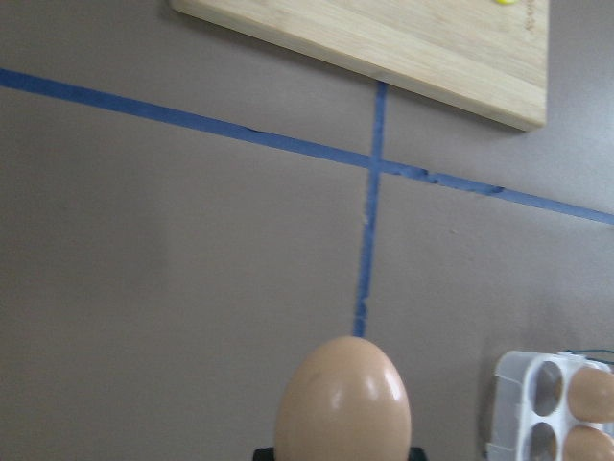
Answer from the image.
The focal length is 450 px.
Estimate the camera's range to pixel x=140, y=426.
That's 10.1 inches.
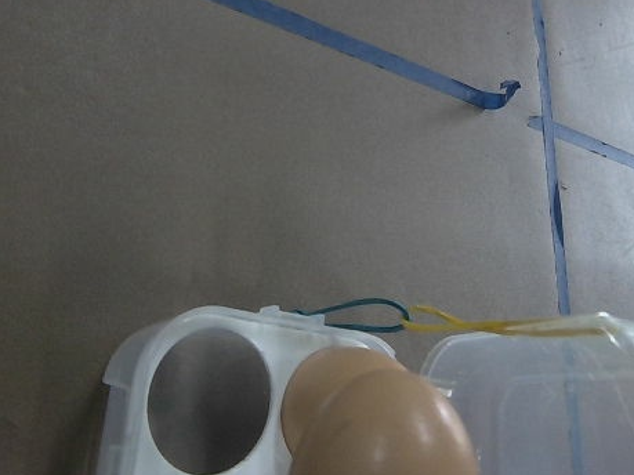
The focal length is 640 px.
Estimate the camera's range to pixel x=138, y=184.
That's 9.0 inches.
